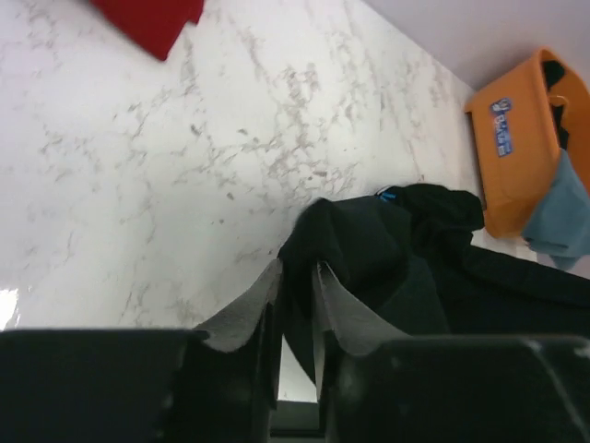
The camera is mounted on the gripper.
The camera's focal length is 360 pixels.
(1) Farther one, the point at (381, 150) or the point at (250, 154)?
Solution: point at (381, 150)
